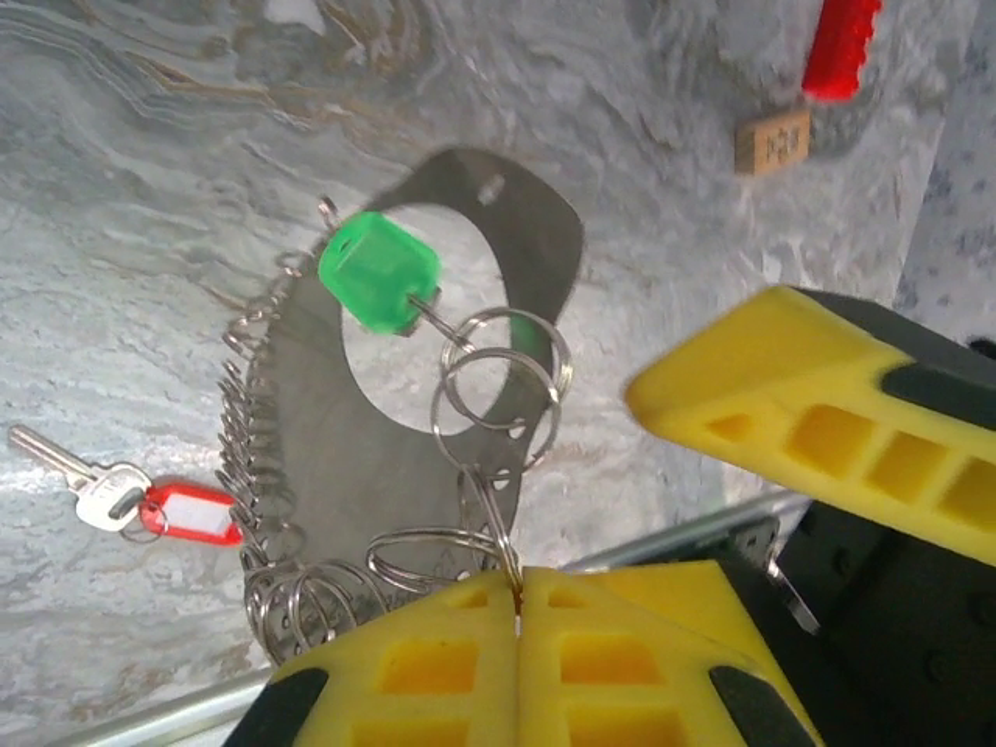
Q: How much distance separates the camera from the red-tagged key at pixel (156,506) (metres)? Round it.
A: It's roughly 0.24 m from the lens.
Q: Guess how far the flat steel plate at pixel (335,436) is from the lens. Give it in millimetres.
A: Estimated at 278 mm.
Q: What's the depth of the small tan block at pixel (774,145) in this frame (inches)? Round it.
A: Around 15 in.
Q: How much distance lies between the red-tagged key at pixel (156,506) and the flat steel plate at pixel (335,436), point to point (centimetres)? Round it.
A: My estimate is 8 cm.
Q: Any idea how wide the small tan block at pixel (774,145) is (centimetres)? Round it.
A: About 3 cm across.
